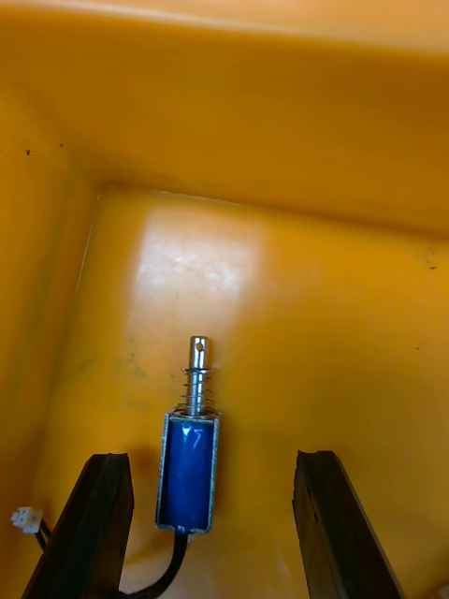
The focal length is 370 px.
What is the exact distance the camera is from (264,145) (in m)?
0.084

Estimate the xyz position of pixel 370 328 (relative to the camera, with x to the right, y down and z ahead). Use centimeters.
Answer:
(4.8, 1.2, 11.3)

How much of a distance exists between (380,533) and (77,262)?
12.4cm

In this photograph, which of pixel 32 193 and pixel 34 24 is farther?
pixel 32 193

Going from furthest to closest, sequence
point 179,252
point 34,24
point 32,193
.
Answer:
point 179,252 > point 32,193 > point 34,24

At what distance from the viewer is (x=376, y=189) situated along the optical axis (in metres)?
0.092

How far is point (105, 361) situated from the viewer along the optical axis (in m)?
0.120

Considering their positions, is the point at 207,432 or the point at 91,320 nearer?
the point at 207,432

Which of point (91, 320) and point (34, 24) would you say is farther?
point (91, 320)

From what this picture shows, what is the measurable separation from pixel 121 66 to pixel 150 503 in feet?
0.382

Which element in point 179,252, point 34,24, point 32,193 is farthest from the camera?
point 179,252

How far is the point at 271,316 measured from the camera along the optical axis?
0.116 metres

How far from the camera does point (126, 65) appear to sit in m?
0.067

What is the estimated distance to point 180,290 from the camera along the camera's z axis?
0.394ft

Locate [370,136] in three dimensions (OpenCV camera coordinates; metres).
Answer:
(0.031, -0.030, 0.072)

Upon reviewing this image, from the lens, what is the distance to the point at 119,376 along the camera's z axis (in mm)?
119

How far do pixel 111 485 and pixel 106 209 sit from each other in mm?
85

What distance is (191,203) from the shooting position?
12.3 centimetres

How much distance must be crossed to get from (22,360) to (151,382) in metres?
0.038

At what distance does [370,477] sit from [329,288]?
0.188ft

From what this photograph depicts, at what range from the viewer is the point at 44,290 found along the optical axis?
110mm

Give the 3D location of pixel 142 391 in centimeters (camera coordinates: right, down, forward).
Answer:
(-2.3, 3.2, 11.7)

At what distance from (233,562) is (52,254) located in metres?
0.107
